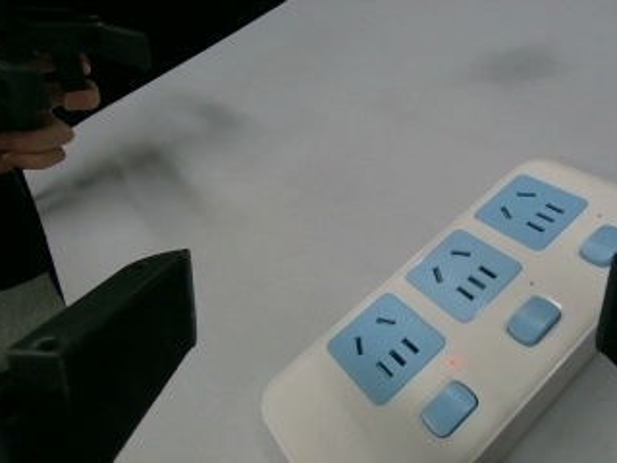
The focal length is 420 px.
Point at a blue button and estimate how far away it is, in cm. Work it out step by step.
Pixel: (531, 319)
Opposite edges: (514, 339), (549, 303)
Size in the image = √((549 - 514)² + (339 - 303)²) = 50 px
True size ≈ 1.8 cm
Distance from the camera = focal length × true size / size in the image = 420 × 1.8 / 50 = 15.1 cm
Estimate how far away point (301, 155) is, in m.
0.315
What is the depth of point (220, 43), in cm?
56.6
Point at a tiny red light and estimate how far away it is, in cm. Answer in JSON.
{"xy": [454, 363], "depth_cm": 14.3}
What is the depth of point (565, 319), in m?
0.142
